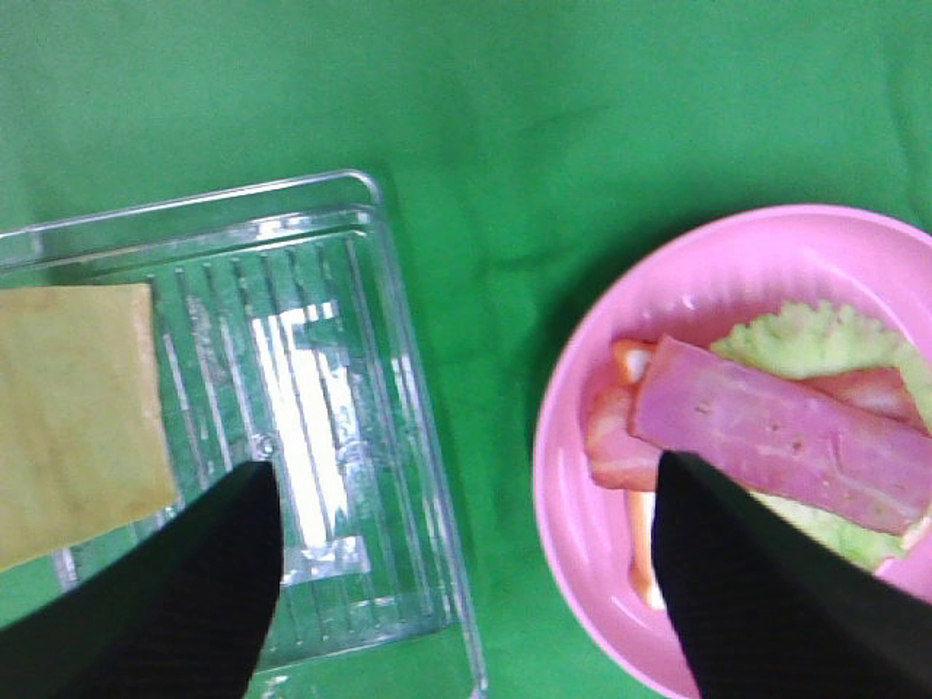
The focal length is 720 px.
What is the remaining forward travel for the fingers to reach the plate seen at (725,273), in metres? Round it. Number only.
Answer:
0.18
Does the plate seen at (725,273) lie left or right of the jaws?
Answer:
right
